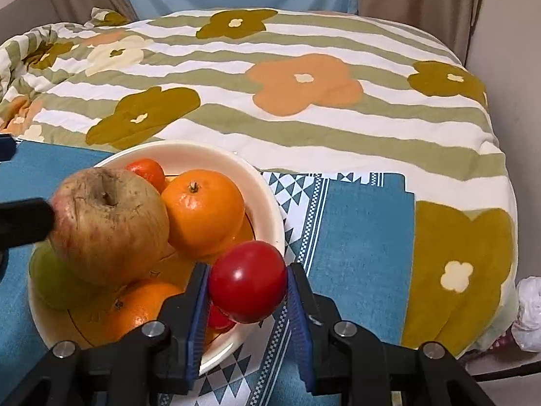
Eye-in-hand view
If the large russet apple at (x=110, y=225) were packed so it is in the same image column as the small red fruit at (x=247, y=282), would that mean pushing it right? Answer: Yes.
If I push the large russet apple at (x=110, y=225) from its right side, will it move toward the centre or away from the centre of the photo? Answer: Away from the centre.
Would the blue cloth at (x=363, y=235) sit on the left once the photo is rotated through 180 degrees? Answer: Yes.
